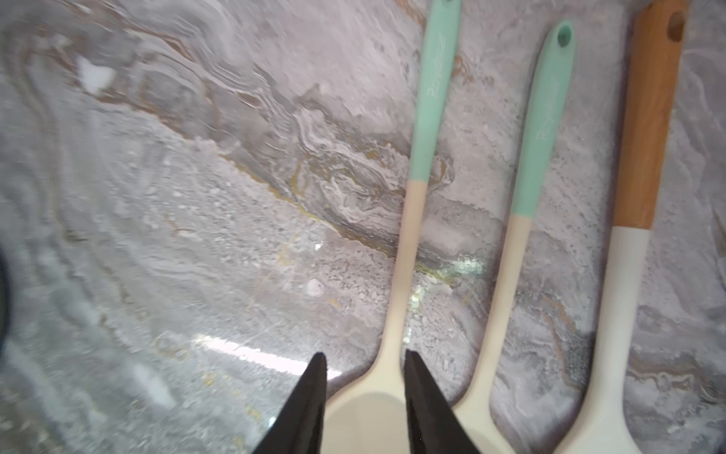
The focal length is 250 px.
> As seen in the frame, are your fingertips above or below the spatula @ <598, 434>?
above
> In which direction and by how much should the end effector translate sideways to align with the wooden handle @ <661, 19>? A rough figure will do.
17cm right
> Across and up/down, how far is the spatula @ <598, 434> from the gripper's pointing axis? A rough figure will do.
14cm right, 8cm down
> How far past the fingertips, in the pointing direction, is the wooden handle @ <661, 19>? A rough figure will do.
11cm
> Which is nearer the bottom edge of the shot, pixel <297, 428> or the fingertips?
pixel <297, 428>
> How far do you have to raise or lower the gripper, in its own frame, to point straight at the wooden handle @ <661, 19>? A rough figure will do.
12cm up
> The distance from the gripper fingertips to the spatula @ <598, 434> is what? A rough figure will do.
16cm
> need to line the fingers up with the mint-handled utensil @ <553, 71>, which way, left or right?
right
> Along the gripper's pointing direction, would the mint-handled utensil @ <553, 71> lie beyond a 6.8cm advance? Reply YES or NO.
YES
